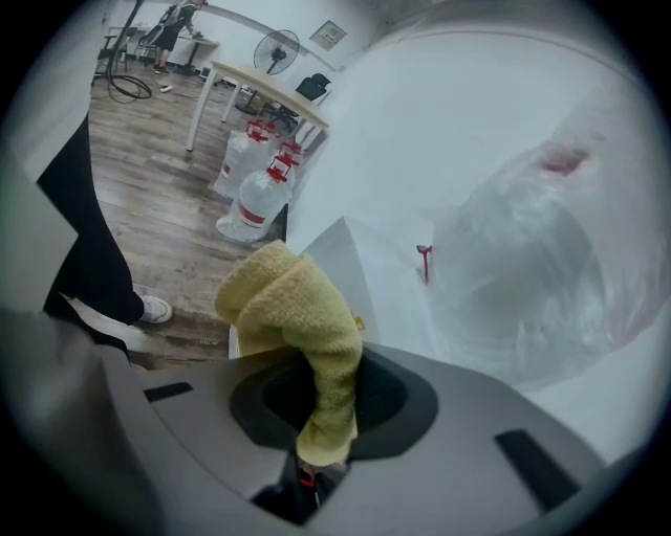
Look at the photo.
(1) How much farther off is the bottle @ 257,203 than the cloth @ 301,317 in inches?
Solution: 27.0
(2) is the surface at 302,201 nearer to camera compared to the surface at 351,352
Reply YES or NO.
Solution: NO.
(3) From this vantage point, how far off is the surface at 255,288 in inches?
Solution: 3.1
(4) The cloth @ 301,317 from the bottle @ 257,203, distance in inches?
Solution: 33.9
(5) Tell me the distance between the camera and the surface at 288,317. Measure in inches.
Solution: 2.9
